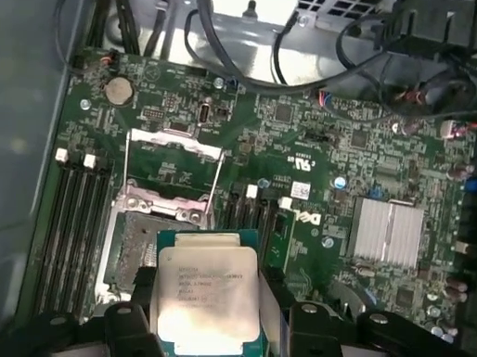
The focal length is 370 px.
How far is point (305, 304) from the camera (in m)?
0.112
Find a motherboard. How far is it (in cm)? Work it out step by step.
Location: (316, 167)
Opposite edges: (43, 185), (459, 207)
Size in pixels = √((459 - 43)² + (207 - 185)²) = 417 px
Physical size ≈ 30.4 cm
Distance from the camera = focal length × physical size / size in pixels = 370 × 30.4 / 417 = 27.0 cm
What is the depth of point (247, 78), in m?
0.252
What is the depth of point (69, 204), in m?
0.266
